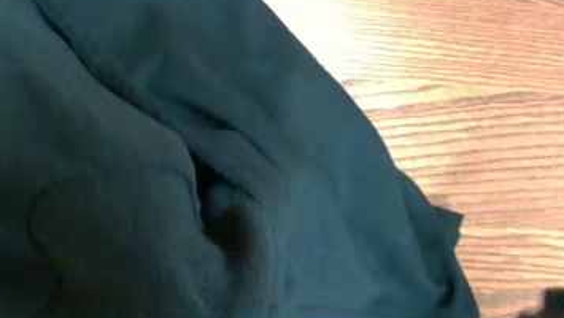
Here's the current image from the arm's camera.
Q: how far away is the spot at x=323, y=61 from the spot at x=248, y=180
(Unit: m)
A: 0.119 m
Q: Can you tell how far the spot at x=378, y=24 is from the camera (m)?
A: 0.428 m
Q: Give me the depth of the spot at x=323, y=61. (Unit: m)
A: 0.410 m
Q: Between the spot at x=453, y=64 and the spot at x=382, y=83, what's the distance (m)?
A: 0.071 m
Q: How far from the camera would you say the spot at x=453, y=64 is (m)?
A: 0.452 m
